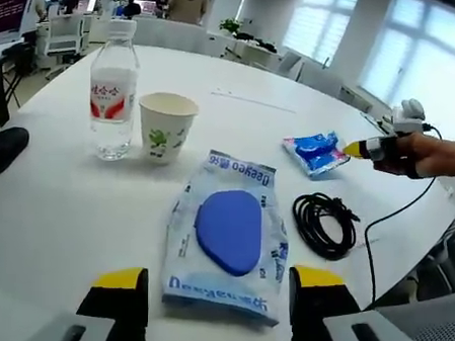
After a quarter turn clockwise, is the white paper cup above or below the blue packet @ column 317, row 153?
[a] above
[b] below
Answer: a
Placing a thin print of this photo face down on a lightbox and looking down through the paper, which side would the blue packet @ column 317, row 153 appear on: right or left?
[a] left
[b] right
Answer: a
